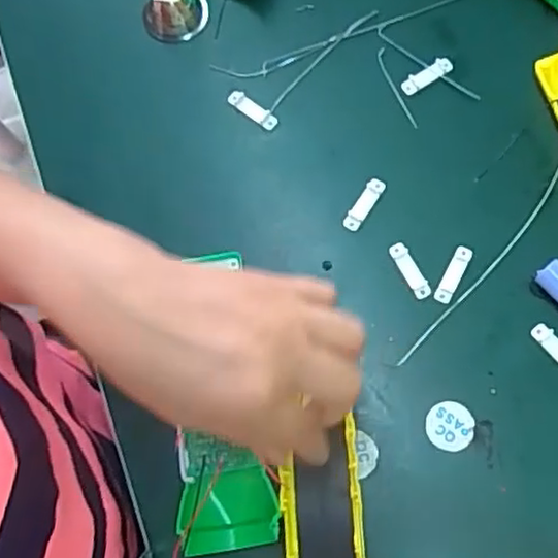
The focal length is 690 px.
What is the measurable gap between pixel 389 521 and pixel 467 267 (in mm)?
155

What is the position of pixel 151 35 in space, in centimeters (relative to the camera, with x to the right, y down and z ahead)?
(-8.8, -17.0, 49.4)

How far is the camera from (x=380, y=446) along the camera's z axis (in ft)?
1.274

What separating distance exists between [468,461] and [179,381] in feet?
0.613

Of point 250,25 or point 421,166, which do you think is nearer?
point 421,166

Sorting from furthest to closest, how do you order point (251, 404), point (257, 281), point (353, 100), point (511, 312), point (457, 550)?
point (353, 100), point (511, 312), point (457, 550), point (257, 281), point (251, 404)

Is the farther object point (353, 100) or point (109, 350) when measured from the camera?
point (353, 100)

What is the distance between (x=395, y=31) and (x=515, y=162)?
4.99 inches

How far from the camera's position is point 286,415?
0.938 ft

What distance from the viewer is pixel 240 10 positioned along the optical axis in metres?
0.498

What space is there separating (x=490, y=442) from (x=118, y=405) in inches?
8.61

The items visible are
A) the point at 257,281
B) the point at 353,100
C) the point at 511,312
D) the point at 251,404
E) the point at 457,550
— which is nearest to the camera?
the point at 251,404

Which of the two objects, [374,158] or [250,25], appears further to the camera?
[250,25]

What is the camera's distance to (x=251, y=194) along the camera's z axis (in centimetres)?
44.8

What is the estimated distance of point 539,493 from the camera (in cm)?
36.5

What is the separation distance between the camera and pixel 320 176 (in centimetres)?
44.3

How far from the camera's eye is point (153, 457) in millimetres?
415

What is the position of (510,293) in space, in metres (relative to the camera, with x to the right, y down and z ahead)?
(0.140, 0.009, 0.403)

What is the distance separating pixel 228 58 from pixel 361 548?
32.6cm

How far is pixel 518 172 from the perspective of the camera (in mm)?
423

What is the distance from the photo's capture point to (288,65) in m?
0.468

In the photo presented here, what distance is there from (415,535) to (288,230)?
0.640 ft

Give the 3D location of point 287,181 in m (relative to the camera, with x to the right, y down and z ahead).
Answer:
(0.006, -0.063, 0.446)
